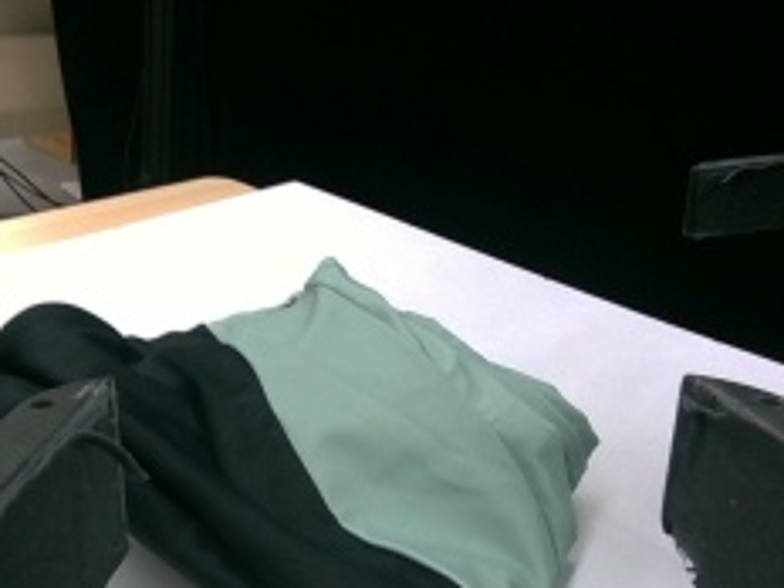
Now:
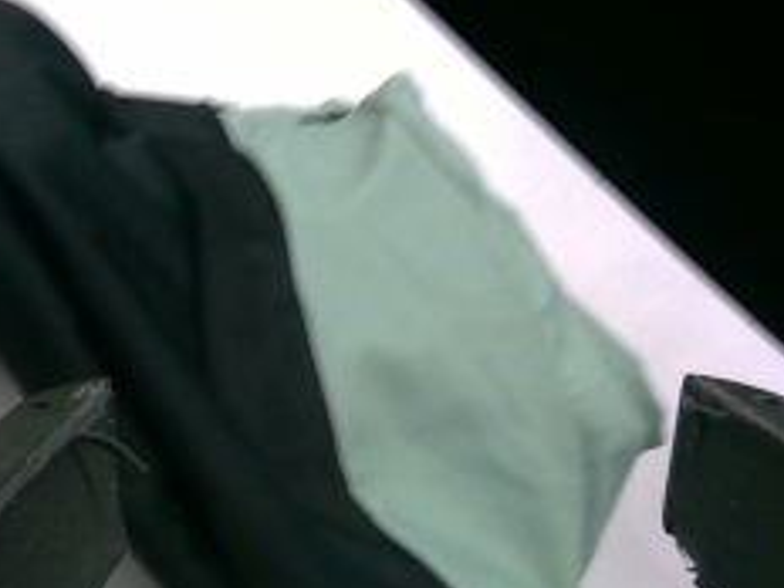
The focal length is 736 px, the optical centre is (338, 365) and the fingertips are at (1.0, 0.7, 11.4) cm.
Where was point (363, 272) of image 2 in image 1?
[315, 387]
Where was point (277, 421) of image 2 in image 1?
[277, 494]
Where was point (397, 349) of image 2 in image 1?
[347, 426]
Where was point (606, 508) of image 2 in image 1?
[559, 497]
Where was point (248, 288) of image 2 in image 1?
[242, 422]
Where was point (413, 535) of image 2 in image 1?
[391, 541]
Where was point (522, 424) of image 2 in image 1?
[454, 449]
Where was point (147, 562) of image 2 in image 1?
[194, 580]
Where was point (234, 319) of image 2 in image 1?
[236, 442]
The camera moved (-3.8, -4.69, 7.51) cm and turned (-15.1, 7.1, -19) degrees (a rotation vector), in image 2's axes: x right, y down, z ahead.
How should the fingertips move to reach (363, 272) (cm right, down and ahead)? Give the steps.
In image 1: (315, 387)
Lens distortion: small
With the camera's turn undone = (315, 387) rotated by (15.1, -7.1, 19) degrees = (249, 168)
Disparity in x = 249 - 363 = -114 px
Pixels from centre = 249 - 338 = -89 px
Depth = (focal length × move right - pixels from centre × move ahead) / disparity = (736 × (-3.8) - (-89) × 7.51) / (-114) = (-2796.8 - (-668.39)) / (-114) = -2128.41 / (-114) = 18.7 cm
Right of the camera = (x - centre x) × depth / focal length = (363 - 338) × 18.7 / 736 = 0.6 cm
Down from the camera = (y - centre y) × depth / focal length = (272 - 365) × 18.7 / 736 = -2.4 cm
Offset = (right, down, depth) - fingertips = (0.6, -2.4, 18.7) - (1.0, 0.7, 11.4) = (-0.4, -3.1, 7.3) cm
Is that point where the fingertips would close? no
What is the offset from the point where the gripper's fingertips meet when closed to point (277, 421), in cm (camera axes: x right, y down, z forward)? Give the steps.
In image 1: (277, 494)
Lens distortion: small
With the camera's turn undone = (277, 494) rotated by (15.1, -7.1, 19) degrees = (178, 260)
Disparity in y = 260 - 421 = -161 px
Pixels from centre = 260 - 365 = -105 px
Depth = (focal length × move down - pixels from centre × move ahead) / disparity = (736 × (-4.69) - (-105) × 7.51) / (-161) = (-3451.84 - (-788.55)) / (-161) = -2663.29 / (-161) = 16.5 cm
Right of the camera = (x - centre x) × depth / focal length = (277 - 338) × 16.5 / 736 = -1.4 cm
Down from the camera = (y - centre y) × depth / focal length = (421 - 365) × 16.5 / 736 = 1.3 cm
Offset = (right, down, depth) - fingertips = (-1.4, 1.3, 16.5) - (1.0, 0.7, 11.4) = (-2.4, 0.6, 5.1) cm
Is that point where the fingertips would close? no
